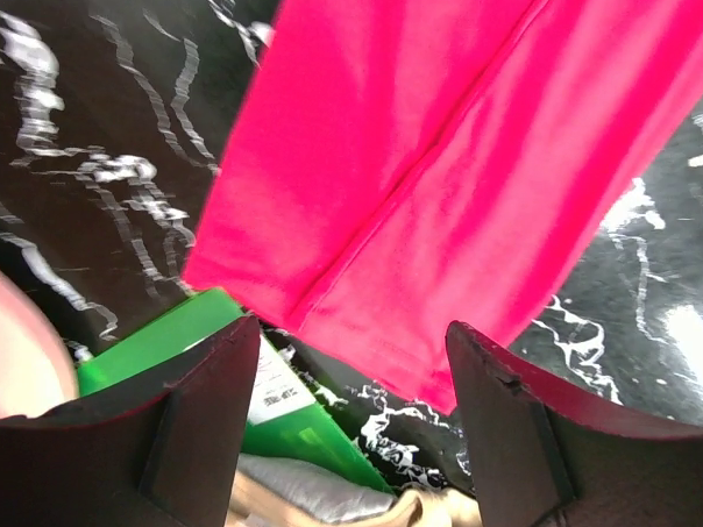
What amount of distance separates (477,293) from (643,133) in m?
0.109

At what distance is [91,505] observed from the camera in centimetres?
6.0

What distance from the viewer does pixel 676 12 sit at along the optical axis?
18.5 cm

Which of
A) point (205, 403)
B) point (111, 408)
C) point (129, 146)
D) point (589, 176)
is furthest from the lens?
point (129, 146)

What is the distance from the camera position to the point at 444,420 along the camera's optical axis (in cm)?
29.5

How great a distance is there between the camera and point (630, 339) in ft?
0.844

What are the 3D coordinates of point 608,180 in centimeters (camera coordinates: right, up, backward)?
(12.3, 3.9, -21.4)

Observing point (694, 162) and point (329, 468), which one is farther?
point (329, 468)

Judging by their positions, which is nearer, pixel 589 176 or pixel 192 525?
pixel 192 525

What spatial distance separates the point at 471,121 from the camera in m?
0.209

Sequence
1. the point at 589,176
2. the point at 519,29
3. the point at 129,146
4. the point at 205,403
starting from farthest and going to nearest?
the point at 129,146
the point at 589,176
the point at 519,29
the point at 205,403

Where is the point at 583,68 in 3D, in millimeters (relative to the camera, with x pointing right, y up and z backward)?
(101, 85, -196)

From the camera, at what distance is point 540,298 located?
24.8cm

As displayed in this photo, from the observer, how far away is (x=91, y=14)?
0.218m

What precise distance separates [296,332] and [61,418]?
19.5 cm

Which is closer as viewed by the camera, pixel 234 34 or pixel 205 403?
pixel 205 403

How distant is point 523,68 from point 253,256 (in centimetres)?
16.2

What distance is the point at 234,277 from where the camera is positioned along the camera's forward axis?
256 millimetres

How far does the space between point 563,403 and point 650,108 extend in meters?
0.177

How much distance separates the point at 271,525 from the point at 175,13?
28.6 cm

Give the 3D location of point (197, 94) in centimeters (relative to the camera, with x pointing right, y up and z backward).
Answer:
(-7.7, 8.4, -22.8)

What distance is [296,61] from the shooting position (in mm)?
214

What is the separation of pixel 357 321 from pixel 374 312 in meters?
0.011
